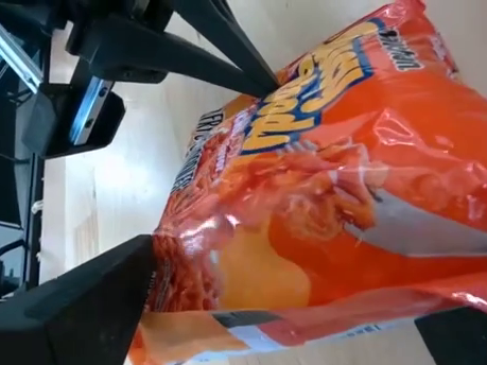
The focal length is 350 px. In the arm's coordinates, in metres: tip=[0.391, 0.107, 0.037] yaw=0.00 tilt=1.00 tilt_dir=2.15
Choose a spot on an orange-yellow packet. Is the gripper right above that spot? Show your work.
Orange-yellow packet: at (375, 207)
Where the gripper would land: (276, 249)
Offset right in the image ~ 0.038 m
Offset up in the image ~ 0.000 m
Image right, in the arm's axes = (cos(yaw), sin(yaw)) = (cos(0.00), sin(0.00)) = (1.000, 0.000)
Image up, in the arm's axes = (-sin(yaw), cos(yaw)) = (0.000, 1.000)
Move = offset right * image right + offset up * image up = 0.038 * (1.000, 0.000) + 0.000 * (0.000, 1.000) = (0.038, 0.000) m
New position = tip + move = (0.391, 0.107) + (0.038, 0.000) = (0.429, 0.107) m
Distance to move = sqrt(0.038**2 + 0.000**2) = 0.038 m
Lined up (within 0.02 m)? 0.038 >= 0.02, so no
